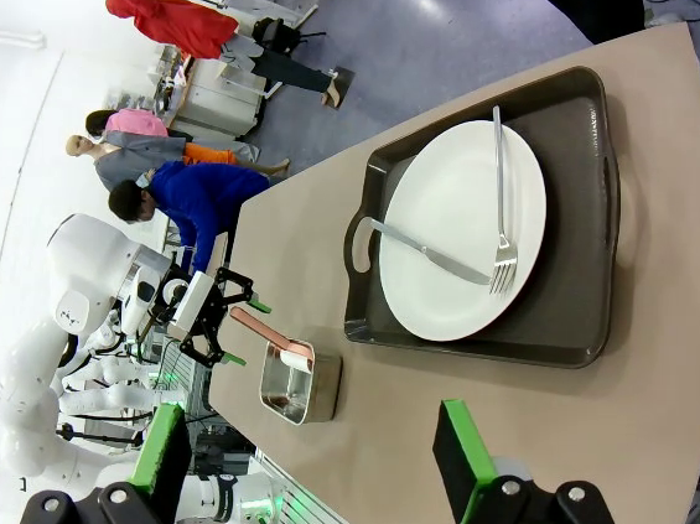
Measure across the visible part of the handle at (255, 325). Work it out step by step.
Real size ~ 10.5 cm
Edges: (232, 310), (288, 346)
Apparent size = sqrt((288 - 232)**2 + (346 - 310)**2) = 67 px
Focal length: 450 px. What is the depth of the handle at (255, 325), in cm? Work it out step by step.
Distance = focal length * real size / apparent size = 450 * 10.5 / 67 = 70.5 cm
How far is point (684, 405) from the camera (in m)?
0.255
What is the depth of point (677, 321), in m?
0.274
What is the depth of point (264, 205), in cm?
112.1
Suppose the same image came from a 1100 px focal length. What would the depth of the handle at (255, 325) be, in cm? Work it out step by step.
Distance = focal length * real size / apparent size = 1100 * 10.5 / 67 = 172.4 cm
